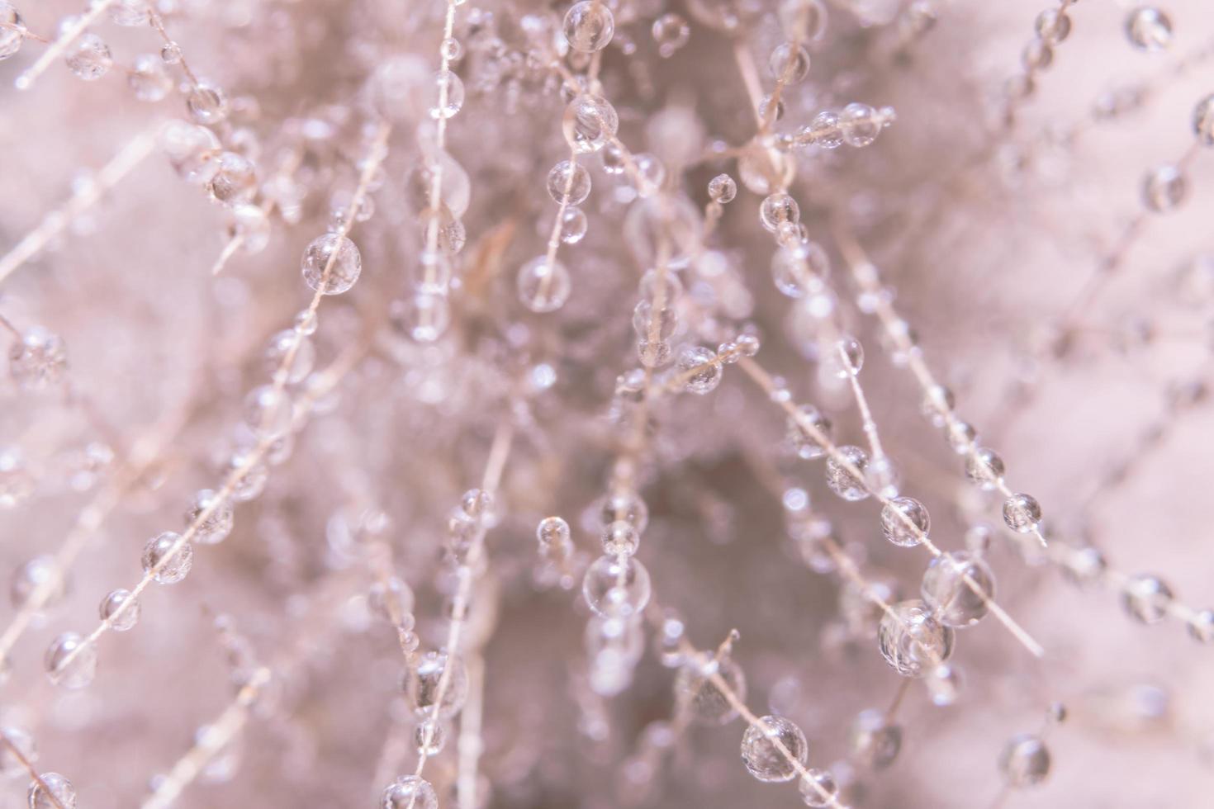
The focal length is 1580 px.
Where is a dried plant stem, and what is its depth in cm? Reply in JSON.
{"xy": [904, 342], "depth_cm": 11.2}
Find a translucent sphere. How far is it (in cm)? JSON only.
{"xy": [957, 589], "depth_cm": 9.7}
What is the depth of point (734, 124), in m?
0.12
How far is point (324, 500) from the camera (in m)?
0.14
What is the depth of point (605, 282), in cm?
11.8
